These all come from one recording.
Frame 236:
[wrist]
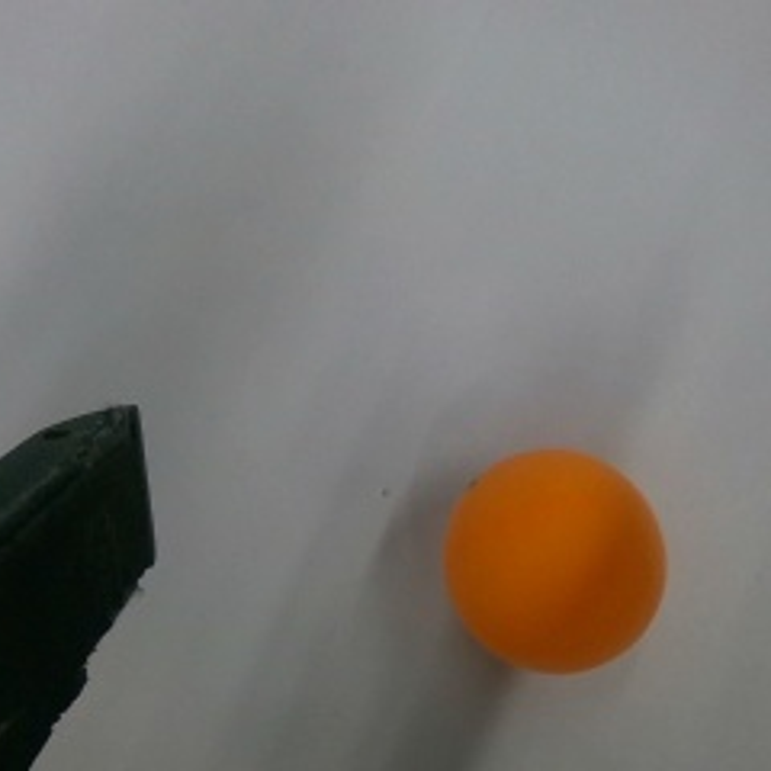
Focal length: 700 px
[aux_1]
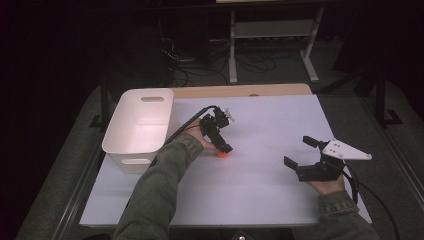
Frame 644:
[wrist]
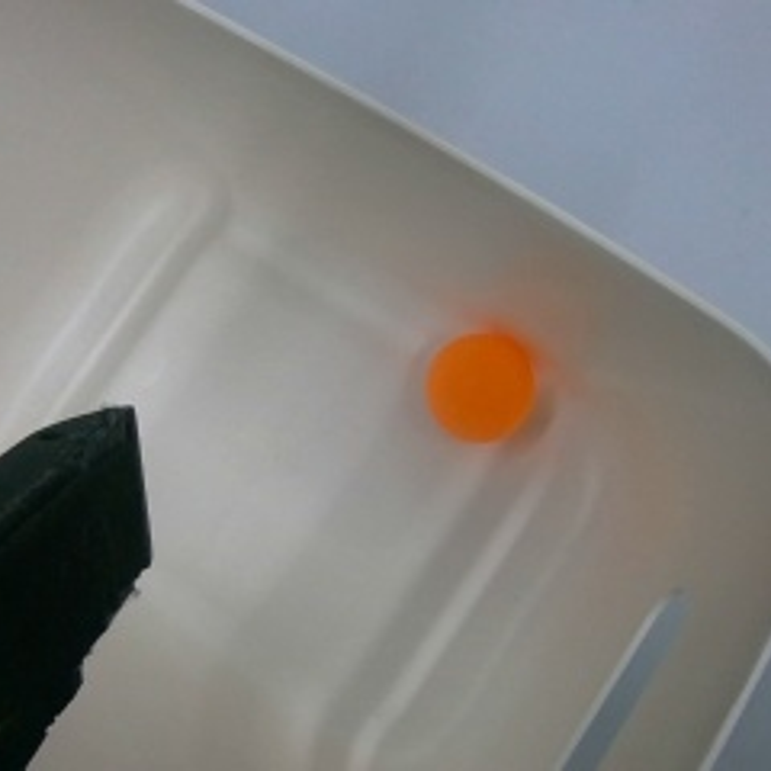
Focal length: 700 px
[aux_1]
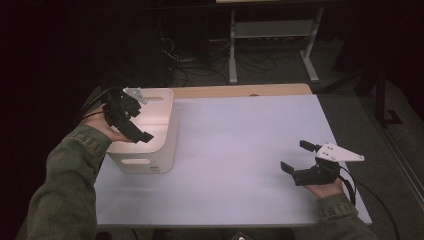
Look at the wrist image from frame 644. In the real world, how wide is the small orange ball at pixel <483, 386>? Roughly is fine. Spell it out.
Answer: Four centimetres.
